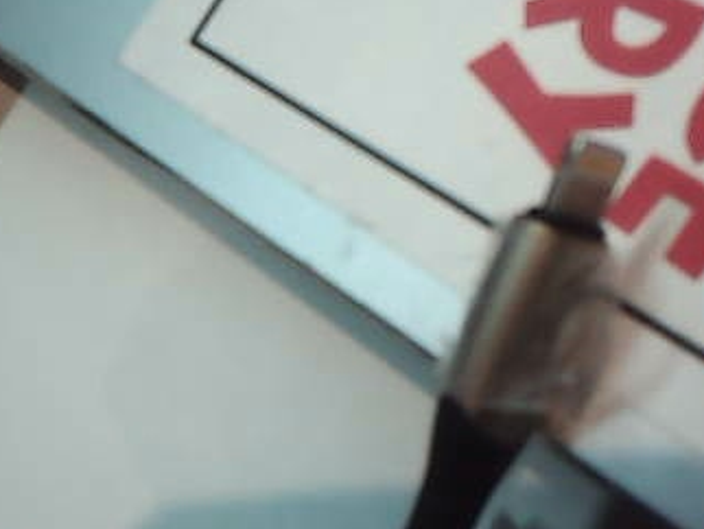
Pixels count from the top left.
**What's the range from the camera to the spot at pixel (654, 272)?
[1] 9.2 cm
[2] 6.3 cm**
1

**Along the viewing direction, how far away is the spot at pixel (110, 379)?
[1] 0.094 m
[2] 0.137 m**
2

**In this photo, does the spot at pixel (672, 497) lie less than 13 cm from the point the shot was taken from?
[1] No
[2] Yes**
2

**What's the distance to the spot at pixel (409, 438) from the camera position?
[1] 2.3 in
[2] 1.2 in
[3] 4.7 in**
3

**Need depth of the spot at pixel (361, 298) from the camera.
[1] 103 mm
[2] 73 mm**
1

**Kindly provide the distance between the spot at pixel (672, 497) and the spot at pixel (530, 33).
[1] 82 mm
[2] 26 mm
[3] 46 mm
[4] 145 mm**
3

